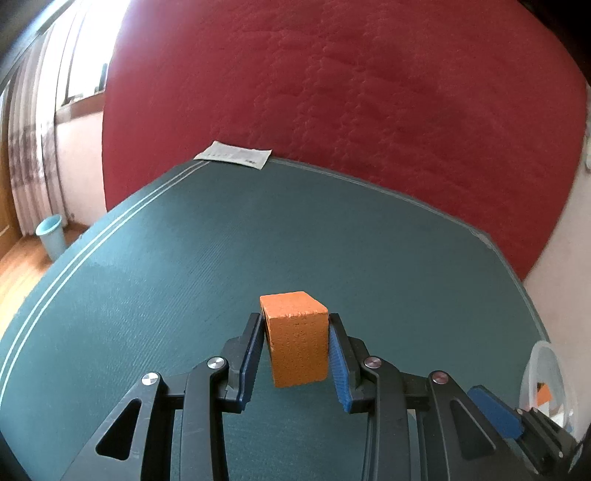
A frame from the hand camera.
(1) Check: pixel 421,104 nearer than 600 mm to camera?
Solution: Yes
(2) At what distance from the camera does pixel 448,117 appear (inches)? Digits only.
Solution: 14.9
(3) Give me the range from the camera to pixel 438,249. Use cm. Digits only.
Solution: 34.3
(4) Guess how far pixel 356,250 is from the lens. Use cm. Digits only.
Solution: 28.3
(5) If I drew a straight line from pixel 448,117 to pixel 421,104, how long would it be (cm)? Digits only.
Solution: 7.9
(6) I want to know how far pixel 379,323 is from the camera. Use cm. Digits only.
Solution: 20.2
